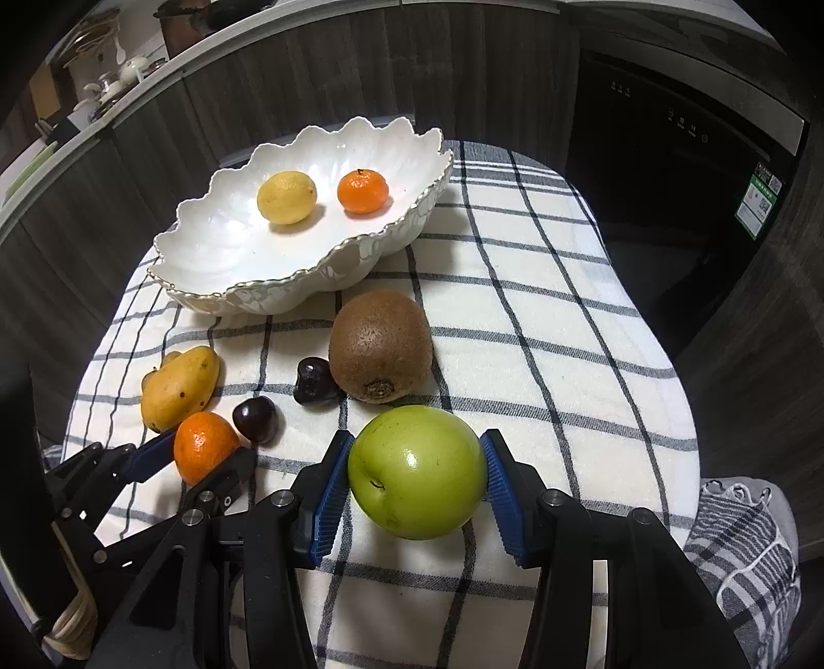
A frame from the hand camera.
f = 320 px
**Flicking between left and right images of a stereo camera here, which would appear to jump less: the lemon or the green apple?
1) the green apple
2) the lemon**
2

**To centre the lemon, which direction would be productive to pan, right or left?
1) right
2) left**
2

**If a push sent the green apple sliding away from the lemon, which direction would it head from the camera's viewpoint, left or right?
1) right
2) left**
1

